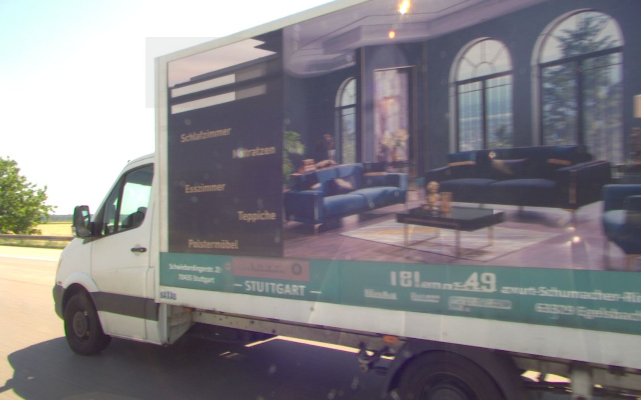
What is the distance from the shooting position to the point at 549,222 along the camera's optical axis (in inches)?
86.6

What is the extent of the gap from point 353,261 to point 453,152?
93 cm

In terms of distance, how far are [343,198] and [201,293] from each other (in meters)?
1.73

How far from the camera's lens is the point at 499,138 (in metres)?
2.36

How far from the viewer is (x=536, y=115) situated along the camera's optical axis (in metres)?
2.26

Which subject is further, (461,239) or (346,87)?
(346,87)

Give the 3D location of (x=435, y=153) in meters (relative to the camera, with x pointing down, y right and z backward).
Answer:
(-0.27, 0.70, -2.54)

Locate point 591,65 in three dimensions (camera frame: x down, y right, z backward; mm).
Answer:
(-662, 1383, -2138)

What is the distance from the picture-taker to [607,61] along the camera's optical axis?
211cm

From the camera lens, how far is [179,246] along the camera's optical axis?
3.99 meters

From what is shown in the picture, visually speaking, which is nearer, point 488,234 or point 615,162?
point 615,162

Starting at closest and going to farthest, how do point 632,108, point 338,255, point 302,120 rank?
point 632,108 < point 338,255 < point 302,120

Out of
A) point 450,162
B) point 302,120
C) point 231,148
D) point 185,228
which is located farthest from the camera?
point 185,228

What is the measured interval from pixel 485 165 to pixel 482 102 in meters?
0.35

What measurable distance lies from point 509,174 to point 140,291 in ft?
11.8

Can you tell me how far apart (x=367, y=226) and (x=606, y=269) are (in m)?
1.34

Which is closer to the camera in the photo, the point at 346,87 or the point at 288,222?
the point at 346,87

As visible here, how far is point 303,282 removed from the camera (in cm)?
302

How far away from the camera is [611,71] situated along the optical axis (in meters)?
2.10

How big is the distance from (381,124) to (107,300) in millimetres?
3667

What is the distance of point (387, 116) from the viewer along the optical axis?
2.71 m

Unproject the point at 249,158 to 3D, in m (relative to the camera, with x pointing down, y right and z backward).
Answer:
(-0.31, -0.56, -3.38)

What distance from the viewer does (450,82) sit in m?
2.51
